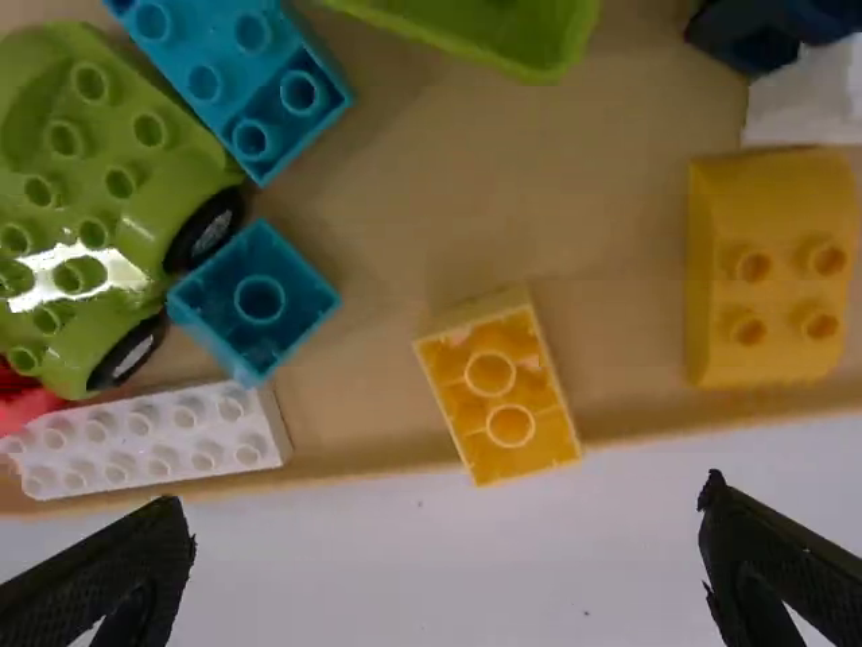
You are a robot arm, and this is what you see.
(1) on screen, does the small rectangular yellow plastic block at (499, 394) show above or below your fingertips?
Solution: In the camera image, the small rectangular yellow plastic block at (499, 394) is above the fingertips.
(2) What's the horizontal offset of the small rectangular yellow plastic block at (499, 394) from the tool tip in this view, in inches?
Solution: 0.6 inches right or so.
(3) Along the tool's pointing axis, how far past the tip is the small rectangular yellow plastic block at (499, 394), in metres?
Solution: 0.047 metres in the pointing direction.
